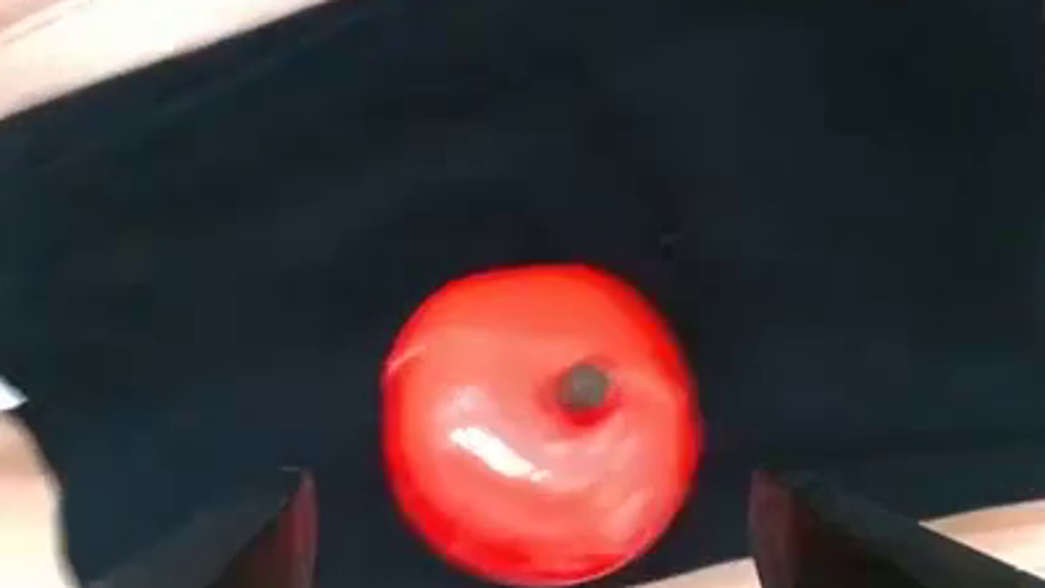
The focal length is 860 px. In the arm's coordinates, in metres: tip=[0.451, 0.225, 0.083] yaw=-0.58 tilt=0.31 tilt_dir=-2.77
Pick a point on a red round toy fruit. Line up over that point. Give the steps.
Red round toy fruit: pixel (536, 379)
Where the gripper would land: (572, 326)
Gap right in the picture ≈ -0.006 m
Gap up in the picture ≈ -0.006 m
Picture right, in the arm's axes = (cos(yaw), sin(yaw)) = (cos(-0.58), sin(-0.58)) = (0.836, -0.548)
Picture up, in the arm's axes = (-sin(yaw), cos(yaw)) = (0.548, 0.836)
Move = gap right × picture right + gap up × picture up = -0.006 × (0.836, -0.548) + (-0.006) × (0.548, 0.836) = (-0.008, -0.002) m
Target = tip + move = (0.451, 0.225) + (-0.008, -0.002) = (0.443, 0.223) m
Length of the move = √((-0.008)² + (-0.002)²) = 0.008 m
Lined up already (within 0.02 m)? 0.008 < 0.02, so yes
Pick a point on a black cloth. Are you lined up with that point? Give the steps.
Black cloth: pixel (699, 90)
Where the gripper would land: (572, 326)
Gap right in the picture ≈ 0.016 m
Gap up in the picture ≈ 0.032 m
Picture right, in the arm's axes = (cos(yaw), sin(yaw)) = (cos(-0.58), sin(-0.58)) = (0.836, -0.548)
Picture up, in the arm's axes = (-sin(yaw), cos(yaw)) = (0.548, 0.836)
Move = gap right × picture right + gap up × picture up = 0.016 × (0.836, -0.548) + 0.032 × (0.548, 0.836) = (0.031, 0.018) m
Target = tip + move = (0.451, 0.225) + (0.031, 0.018) = (0.482, 0.243) m
Length of the move = √(0.031² + 0.018²) = 0.036 m
Lined up (within 0.02 m)? 0.036 ≥ 0.02, so no
